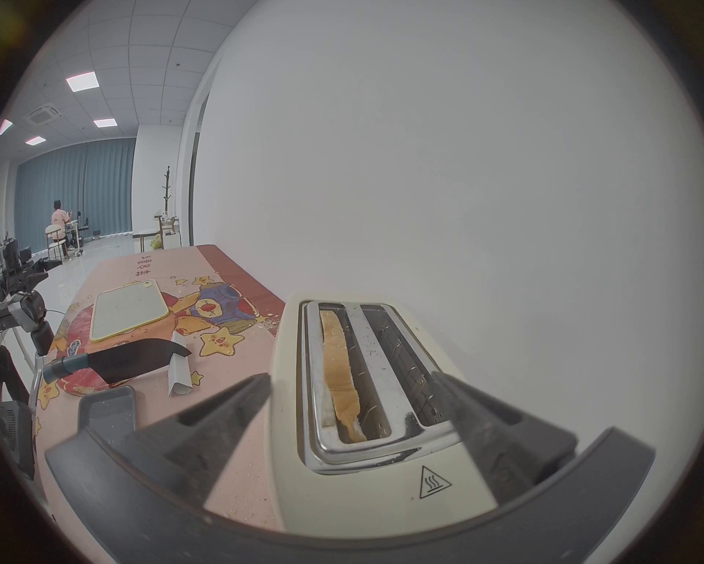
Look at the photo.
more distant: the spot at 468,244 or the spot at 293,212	spot at 293,212
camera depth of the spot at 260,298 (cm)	47.2
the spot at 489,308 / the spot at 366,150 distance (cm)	28.2
